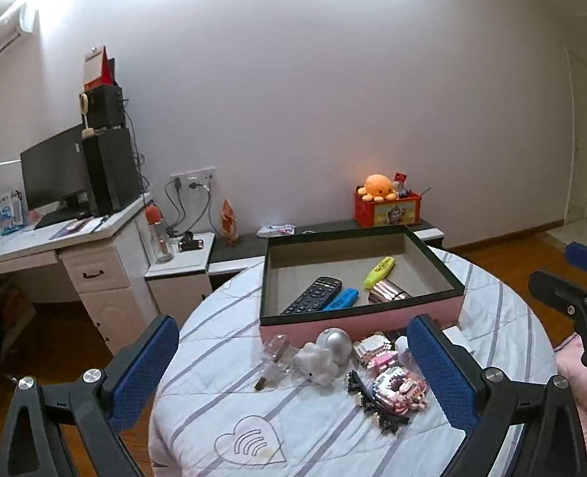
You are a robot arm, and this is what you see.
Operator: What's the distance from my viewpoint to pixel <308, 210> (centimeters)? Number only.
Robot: 150.2
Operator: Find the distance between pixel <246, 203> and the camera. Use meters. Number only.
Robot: 1.431
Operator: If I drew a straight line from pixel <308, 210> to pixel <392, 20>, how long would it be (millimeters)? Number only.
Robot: 1248
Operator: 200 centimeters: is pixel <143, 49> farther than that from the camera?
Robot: no
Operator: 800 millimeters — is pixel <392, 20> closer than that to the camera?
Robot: no
